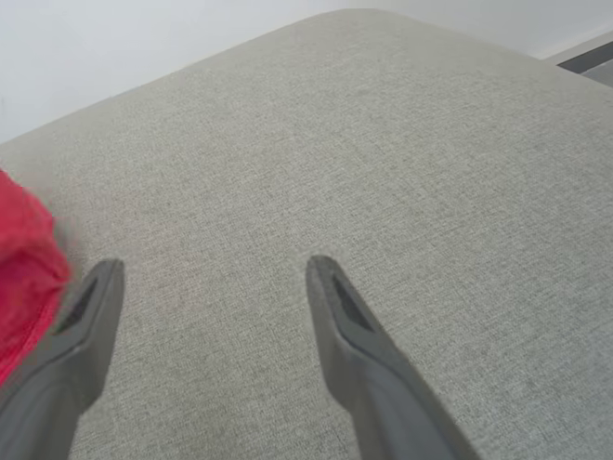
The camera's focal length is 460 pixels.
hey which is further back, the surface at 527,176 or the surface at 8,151 the surface at 8,151
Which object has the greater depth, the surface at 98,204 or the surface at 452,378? the surface at 98,204
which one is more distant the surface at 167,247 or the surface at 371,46 the surface at 371,46
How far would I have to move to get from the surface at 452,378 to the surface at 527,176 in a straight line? 12.8 centimeters
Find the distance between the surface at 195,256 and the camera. 24.9 centimeters
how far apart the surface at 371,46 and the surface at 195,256 27.5 centimeters
